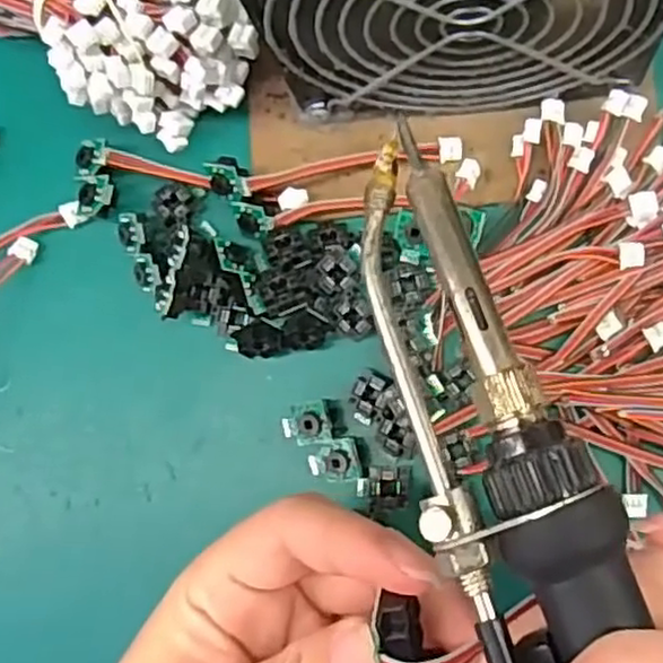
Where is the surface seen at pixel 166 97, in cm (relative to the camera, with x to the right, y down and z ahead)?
(-5.6, -8.2, 27.8)

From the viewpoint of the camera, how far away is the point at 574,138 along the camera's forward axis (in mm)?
254

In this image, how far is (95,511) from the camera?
0.285 metres

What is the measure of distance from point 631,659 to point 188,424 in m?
0.194

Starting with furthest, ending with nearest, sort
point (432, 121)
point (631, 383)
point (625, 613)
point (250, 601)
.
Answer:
point (432, 121) → point (631, 383) → point (250, 601) → point (625, 613)

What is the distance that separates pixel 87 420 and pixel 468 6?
0.192m

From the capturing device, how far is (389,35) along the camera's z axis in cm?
21.8

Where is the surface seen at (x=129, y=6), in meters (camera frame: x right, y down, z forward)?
(-0.065, -0.106, 0.260)

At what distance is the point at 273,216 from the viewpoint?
0.886 feet

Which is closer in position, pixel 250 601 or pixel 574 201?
pixel 250 601

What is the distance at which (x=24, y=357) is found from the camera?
0.976 ft

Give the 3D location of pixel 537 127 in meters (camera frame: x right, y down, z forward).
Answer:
(0.070, -0.069, 0.251)

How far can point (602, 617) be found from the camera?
12.7cm

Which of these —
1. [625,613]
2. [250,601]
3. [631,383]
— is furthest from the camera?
[631,383]

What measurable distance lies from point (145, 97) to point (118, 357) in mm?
92

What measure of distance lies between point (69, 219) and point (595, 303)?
18.9cm

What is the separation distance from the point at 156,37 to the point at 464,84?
101 millimetres

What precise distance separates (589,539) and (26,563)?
8.79 inches

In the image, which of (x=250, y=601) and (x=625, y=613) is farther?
(x=250, y=601)

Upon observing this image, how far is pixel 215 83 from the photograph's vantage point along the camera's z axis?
0.863 feet

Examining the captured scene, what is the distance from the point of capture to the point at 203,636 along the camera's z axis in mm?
191

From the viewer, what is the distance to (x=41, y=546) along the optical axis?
0.941 feet

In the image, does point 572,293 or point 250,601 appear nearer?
point 250,601
